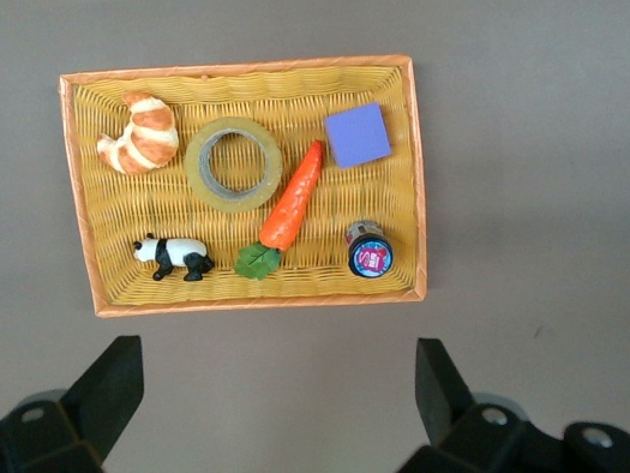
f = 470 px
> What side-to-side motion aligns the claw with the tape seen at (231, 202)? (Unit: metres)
0.081 m left
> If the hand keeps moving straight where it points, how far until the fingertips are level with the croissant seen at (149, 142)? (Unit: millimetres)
roughly 377 mm
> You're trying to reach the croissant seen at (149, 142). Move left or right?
left
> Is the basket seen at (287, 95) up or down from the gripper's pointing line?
up
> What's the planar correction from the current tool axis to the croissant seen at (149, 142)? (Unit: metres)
0.173 m left, then 0.084 m up
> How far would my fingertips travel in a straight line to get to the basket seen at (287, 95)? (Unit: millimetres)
roughly 439 mm
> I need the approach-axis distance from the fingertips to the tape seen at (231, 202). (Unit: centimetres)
roughly 38.0 cm
